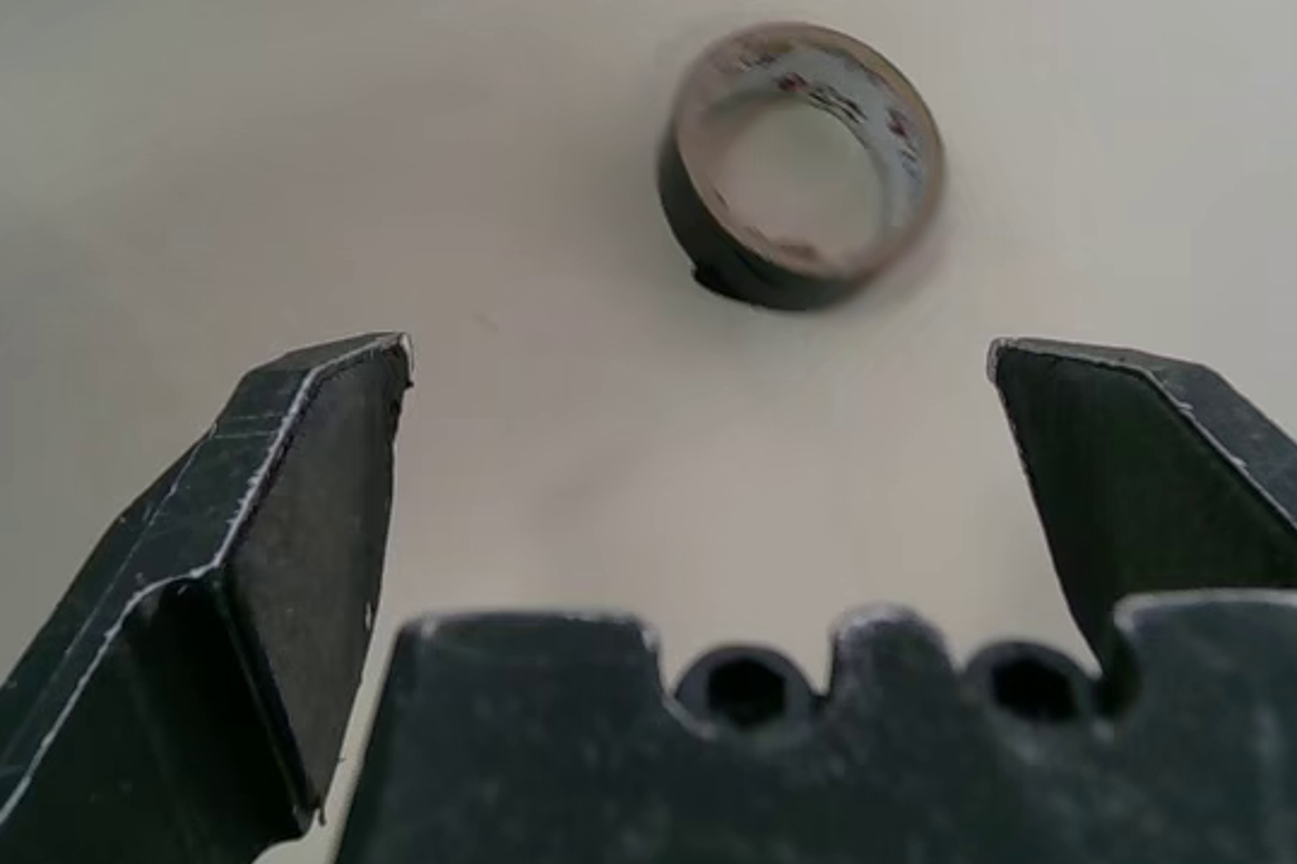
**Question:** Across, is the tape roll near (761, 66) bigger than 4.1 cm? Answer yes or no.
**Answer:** yes

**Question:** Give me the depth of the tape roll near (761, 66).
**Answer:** 0.190 m

